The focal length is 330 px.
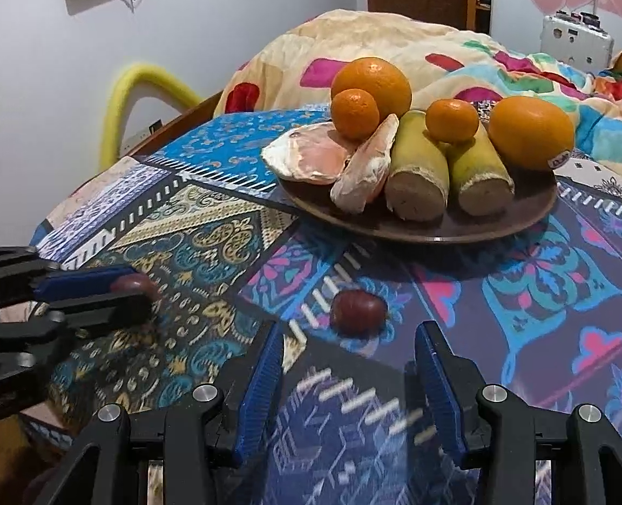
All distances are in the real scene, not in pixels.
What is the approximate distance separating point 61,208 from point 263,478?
57.6cm

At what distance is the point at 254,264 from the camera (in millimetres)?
184

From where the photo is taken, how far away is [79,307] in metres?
0.115

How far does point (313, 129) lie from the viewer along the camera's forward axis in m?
0.225

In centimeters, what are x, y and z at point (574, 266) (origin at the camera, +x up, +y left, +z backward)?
(-0.9, -14.8, -14.7)

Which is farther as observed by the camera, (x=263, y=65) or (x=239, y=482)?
(x=263, y=65)

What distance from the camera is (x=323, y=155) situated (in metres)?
0.199

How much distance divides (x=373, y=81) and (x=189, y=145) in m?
0.209

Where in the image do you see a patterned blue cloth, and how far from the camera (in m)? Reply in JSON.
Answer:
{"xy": [572, 301], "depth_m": 0.132}

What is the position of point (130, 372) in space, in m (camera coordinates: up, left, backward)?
(-0.057, 0.088, -0.138)

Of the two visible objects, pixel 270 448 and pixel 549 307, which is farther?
pixel 549 307

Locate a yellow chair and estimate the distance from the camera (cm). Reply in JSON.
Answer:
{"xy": [116, 106], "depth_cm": 97.9}

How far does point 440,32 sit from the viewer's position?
2.388ft

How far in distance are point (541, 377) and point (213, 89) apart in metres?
1.617

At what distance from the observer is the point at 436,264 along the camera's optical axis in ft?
0.536

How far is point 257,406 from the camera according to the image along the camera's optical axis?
0.084m

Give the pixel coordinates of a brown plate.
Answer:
[464,228]

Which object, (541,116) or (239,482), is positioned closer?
(239,482)

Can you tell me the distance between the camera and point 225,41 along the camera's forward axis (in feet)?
4.357

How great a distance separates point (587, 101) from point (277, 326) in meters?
0.614
